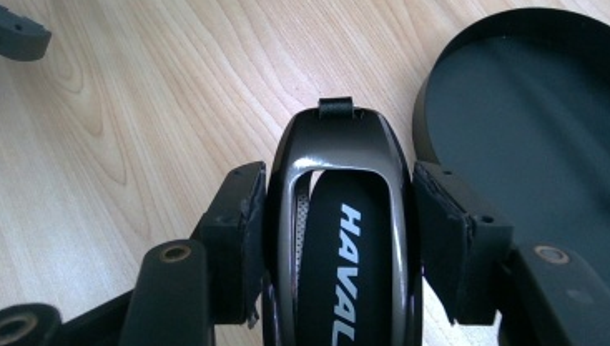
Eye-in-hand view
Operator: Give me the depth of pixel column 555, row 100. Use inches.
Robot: The depth is 9.6 inches.
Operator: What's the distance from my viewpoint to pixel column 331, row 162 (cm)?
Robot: The depth is 9.1 centimetres.
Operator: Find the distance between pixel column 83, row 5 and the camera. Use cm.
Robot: Roughly 26.7 centimetres.
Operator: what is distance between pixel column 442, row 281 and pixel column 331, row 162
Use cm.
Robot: 3.7 centimetres
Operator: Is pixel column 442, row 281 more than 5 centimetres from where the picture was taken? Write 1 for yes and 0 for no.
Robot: 1
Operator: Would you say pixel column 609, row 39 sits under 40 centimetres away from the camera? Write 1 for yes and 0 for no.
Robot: 1
